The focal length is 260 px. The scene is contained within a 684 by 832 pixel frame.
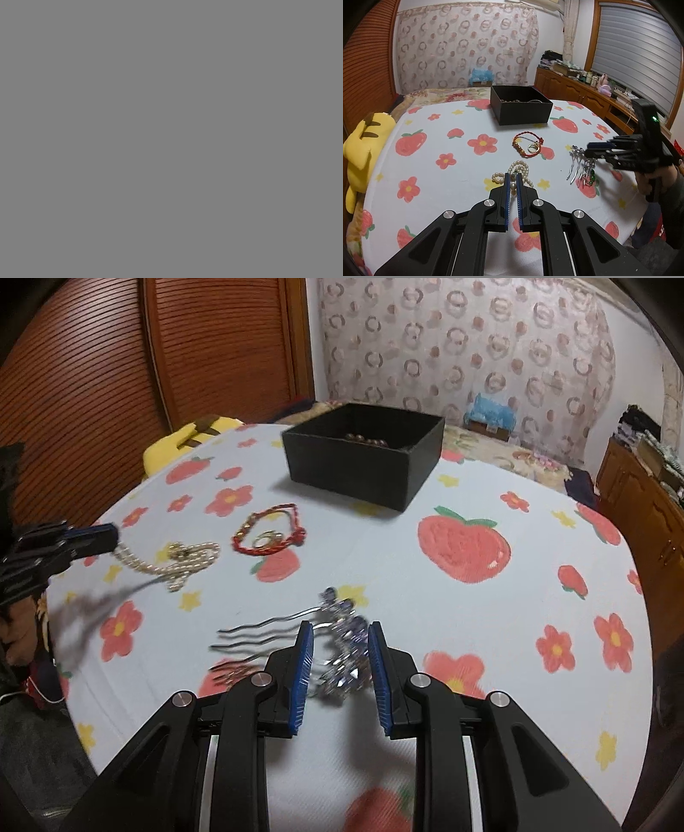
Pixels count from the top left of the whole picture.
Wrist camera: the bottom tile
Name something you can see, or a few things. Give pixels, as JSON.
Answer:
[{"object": "wooden shutter door", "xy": [129, 355]}]

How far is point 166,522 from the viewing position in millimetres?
244

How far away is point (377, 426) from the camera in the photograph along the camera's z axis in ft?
0.953

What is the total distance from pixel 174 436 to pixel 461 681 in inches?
32.18

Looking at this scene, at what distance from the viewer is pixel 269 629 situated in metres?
0.154

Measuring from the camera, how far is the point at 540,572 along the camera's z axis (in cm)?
16.4

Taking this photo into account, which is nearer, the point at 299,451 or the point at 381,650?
the point at 381,650

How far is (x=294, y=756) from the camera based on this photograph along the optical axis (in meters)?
0.103

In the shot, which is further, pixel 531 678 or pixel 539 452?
pixel 539 452

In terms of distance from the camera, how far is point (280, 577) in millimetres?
180

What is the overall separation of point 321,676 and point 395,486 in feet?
0.503

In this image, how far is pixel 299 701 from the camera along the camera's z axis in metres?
0.076

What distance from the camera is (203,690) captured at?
0.126 metres

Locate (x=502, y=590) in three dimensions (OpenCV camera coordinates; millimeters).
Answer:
(114, 17, 159)

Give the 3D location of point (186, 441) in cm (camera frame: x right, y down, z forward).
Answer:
(-44.7, -36.3, 60.6)

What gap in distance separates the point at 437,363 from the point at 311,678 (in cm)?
214.2

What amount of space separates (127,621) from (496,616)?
276 mm

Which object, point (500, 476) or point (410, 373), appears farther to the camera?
point (410, 373)
